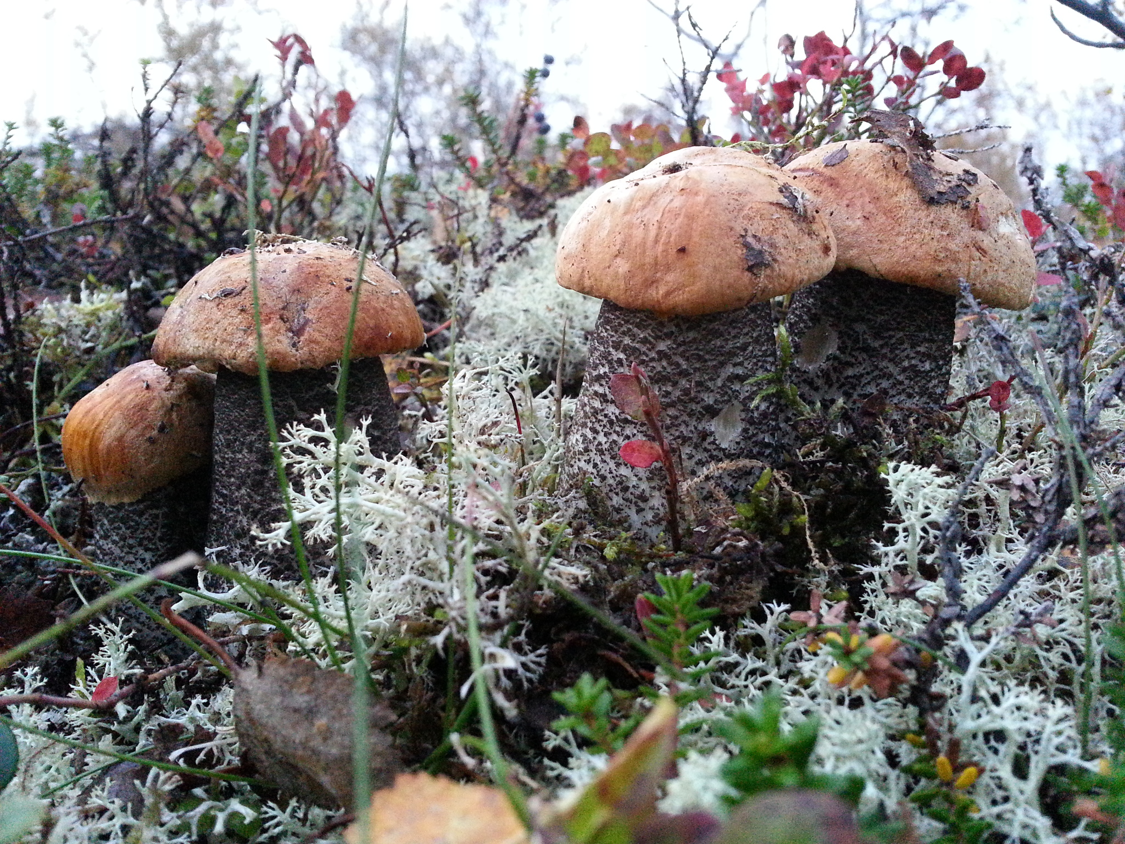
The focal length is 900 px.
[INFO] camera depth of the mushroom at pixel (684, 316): 31.2 cm.
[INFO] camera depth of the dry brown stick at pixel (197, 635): 27.2 cm.
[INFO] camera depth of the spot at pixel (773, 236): 28.5 cm.
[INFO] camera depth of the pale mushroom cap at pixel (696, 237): 28.1 cm.
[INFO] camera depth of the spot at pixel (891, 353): 34.5 cm.
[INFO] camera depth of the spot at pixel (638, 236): 28.7 cm.
